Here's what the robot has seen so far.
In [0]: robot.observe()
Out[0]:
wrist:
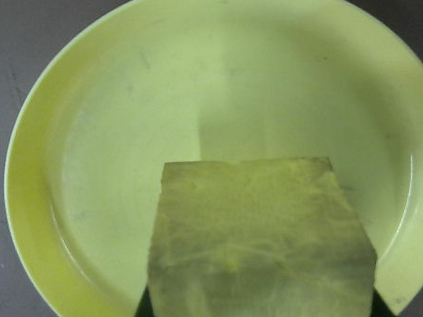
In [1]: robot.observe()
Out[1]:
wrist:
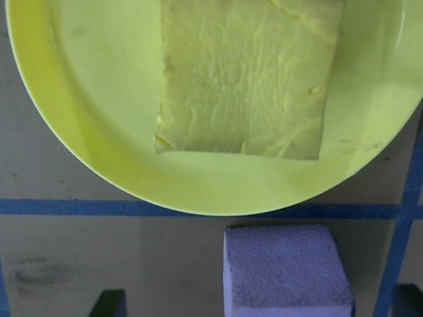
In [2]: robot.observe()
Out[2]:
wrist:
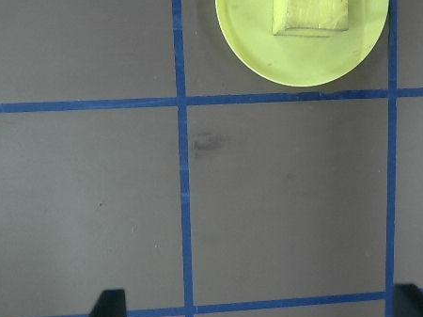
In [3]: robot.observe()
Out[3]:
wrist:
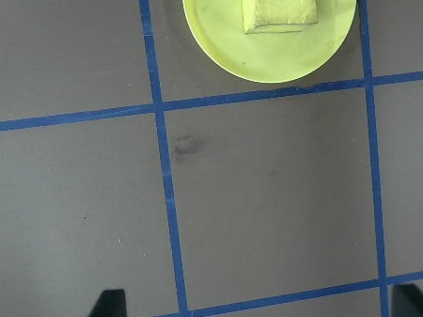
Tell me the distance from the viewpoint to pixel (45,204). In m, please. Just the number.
0.473
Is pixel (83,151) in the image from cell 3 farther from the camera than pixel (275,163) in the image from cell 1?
Yes.
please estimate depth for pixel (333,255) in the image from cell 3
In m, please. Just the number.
0.512
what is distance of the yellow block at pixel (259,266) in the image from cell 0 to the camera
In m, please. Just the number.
0.114
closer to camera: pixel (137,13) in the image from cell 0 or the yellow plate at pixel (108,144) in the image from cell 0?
pixel (137,13) in the image from cell 0
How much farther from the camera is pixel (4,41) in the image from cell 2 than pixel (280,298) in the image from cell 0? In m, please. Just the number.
0.331
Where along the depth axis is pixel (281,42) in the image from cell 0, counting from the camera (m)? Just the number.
0.169
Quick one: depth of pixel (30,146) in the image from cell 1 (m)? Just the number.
0.225
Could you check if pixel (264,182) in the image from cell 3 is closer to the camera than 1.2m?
Yes.
